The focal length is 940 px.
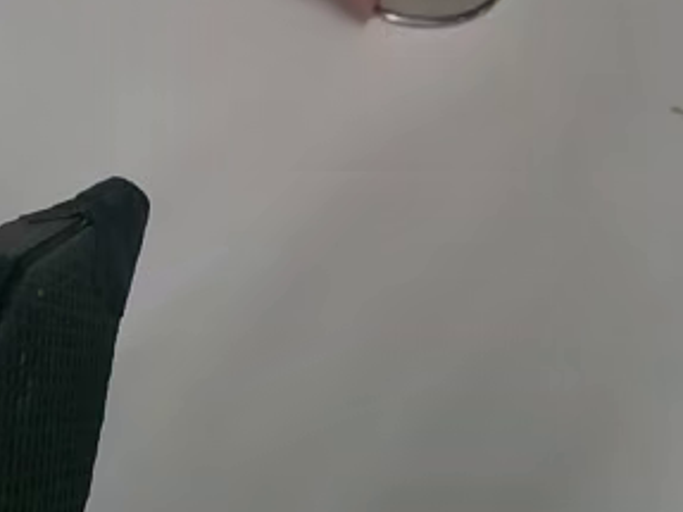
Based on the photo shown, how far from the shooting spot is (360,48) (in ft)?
0.862

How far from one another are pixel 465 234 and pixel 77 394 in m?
0.161

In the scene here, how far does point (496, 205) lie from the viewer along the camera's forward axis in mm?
242

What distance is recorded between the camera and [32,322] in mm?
75

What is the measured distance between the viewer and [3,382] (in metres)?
0.071

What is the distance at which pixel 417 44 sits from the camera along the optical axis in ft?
0.870

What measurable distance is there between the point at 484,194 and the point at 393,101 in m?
0.037

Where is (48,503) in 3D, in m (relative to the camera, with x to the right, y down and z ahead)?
(-0.024, 0.020, 0.080)

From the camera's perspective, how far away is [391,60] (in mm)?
262

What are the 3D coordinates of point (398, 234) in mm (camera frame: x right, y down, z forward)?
(14, -6, 236)

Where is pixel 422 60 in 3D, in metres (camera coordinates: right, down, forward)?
(0.023, -0.056, 0.262)

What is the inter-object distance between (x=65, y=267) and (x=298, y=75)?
0.599 ft

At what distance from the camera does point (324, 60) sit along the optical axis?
0.260 meters

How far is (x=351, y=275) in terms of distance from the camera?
0.229m

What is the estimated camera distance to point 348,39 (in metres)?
0.264
